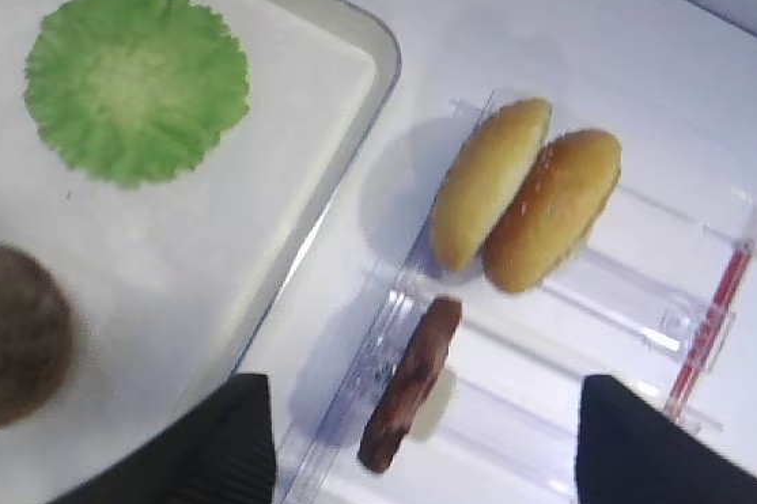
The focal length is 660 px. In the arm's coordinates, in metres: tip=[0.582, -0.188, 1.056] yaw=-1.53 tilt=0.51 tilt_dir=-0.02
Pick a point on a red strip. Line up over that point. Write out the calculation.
Red strip: pixel (708, 332)
Where the gripper would land: (412, 399)
Error right in the image ≈ 0.171 m
Error up in the image ≈ 0.033 m
Image right, in the arm's axes = (cos(yaw), sin(yaw)) = (cos(-1.53), sin(-1.53)) = (0.041, -0.999)
Image up, in the arm's axes = (-sin(yaw), cos(yaw)) = (0.999, 0.041)
Move = error right * image right + error up * image up = 0.171 * (0.041, -0.999) + 0.033 * (0.999, 0.041) = (0.040, -0.169) m
Target = tip + move = (0.582, -0.188) + (0.040, -0.169) = (0.622, -0.357) m
Length of the move = sqrt(0.040^2 + (-0.169)^2) = 0.174 m
Lined up to begin with (within 0.02 m)? 0.174 >= 0.02, so no
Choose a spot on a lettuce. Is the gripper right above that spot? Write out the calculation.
Lettuce: pixel (137, 71)
Where the gripper would land: (412, 399)
Error right in the image ≈ -0.150 m
Error up in the image ≈ 0.171 m
Image right, in the arm's axes = (cos(yaw), sin(yaw)) = (cos(-1.53), sin(-1.53)) = (0.041, -0.999)
Image up, in the arm's axes = (-sin(yaw), cos(yaw)) = (0.999, 0.041)
Move = error right * image right + error up * image up = -0.150 * (0.041, -0.999) + 0.171 * (0.999, 0.041) = (0.165, 0.157) m
Target = tip + move = (0.582, -0.188) + (0.165, 0.157) = (0.747, -0.031) m
Length of the move = sqrt(0.165^2 + 0.157^2) = 0.228 m
Lined up (within 0.02 m)? 0.228 >= 0.02, so no
